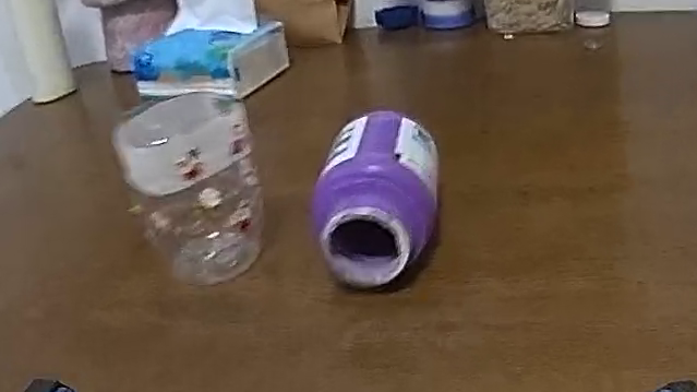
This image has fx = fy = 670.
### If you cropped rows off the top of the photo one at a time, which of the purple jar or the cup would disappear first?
the cup

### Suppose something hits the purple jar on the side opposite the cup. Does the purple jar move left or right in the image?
left

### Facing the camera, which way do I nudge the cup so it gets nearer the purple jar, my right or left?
left

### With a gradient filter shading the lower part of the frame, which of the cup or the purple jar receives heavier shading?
the purple jar

